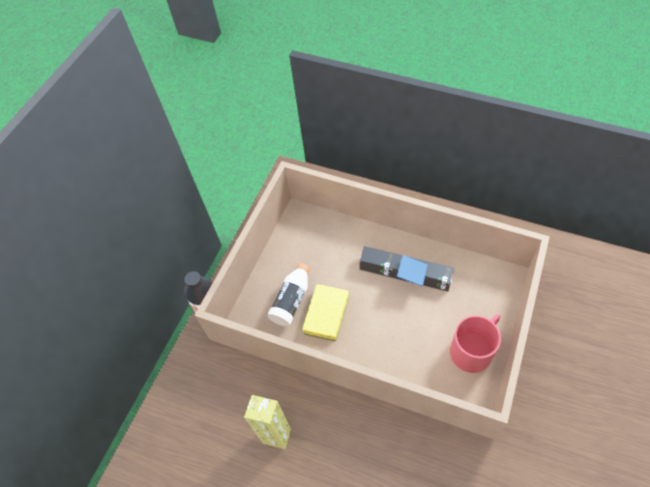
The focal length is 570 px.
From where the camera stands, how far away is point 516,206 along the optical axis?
149.9 centimetres

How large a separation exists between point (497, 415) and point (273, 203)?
64.6 centimetres

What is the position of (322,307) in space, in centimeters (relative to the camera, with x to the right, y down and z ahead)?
(-0.4, 13.4, 118.8)

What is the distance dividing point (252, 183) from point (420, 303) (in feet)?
3.832

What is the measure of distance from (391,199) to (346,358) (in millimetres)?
350

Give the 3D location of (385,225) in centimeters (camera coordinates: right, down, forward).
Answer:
(14.1, -4.2, 131.5)

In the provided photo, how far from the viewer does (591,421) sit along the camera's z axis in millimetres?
1052

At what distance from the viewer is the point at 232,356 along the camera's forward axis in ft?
3.866

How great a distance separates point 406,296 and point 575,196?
53.2cm

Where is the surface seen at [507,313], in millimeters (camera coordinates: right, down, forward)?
(385, 148, 1178)

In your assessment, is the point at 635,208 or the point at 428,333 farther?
the point at 635,208

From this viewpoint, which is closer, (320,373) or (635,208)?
(320,373)

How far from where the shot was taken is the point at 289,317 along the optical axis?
3.842ft

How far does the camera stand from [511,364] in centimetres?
102.4

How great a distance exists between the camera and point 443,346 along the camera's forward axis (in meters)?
1.151

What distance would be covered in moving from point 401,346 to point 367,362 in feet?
0.261

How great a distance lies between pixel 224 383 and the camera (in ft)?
3.771

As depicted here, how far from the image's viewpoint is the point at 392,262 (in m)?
1.212

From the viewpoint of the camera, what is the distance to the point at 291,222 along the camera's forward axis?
1.338 metres

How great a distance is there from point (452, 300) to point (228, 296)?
1.542 feet
